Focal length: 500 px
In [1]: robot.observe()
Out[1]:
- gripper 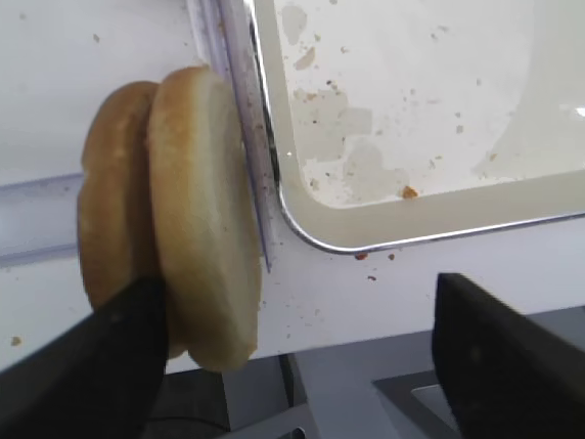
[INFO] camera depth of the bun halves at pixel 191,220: 11.8 cm
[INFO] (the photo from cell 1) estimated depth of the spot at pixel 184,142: 12.0 cm
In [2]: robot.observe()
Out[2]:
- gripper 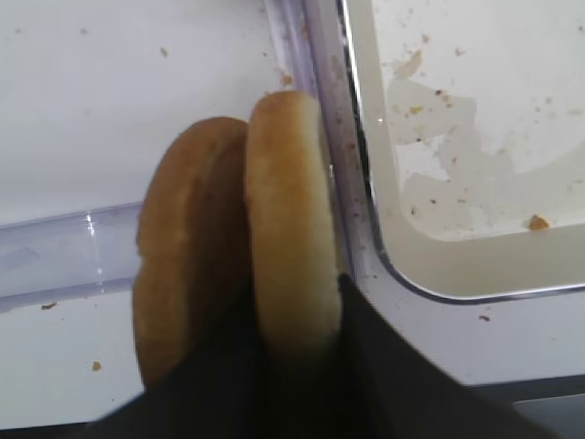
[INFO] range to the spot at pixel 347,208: 18.2 cm
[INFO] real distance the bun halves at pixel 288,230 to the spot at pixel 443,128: 10.2 cm
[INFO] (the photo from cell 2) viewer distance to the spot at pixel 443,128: 16.6 cm
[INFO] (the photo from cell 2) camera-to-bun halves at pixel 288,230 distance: 8.4 cm
